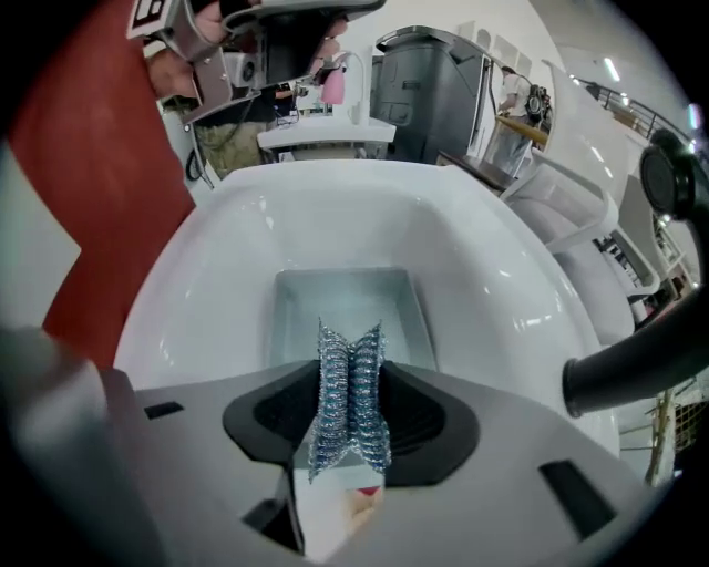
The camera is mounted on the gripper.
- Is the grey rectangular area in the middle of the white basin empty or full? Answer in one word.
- Empty
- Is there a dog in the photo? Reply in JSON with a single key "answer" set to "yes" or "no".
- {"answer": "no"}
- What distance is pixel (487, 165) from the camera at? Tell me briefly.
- About 62.5 cm.
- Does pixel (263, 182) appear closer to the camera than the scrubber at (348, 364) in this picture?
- no
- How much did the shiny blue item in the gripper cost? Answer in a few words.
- Can't tell from the photo.
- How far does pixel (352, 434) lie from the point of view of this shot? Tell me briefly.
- About 7.3 cm.
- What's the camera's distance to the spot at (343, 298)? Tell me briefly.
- 21.7 cm or so.
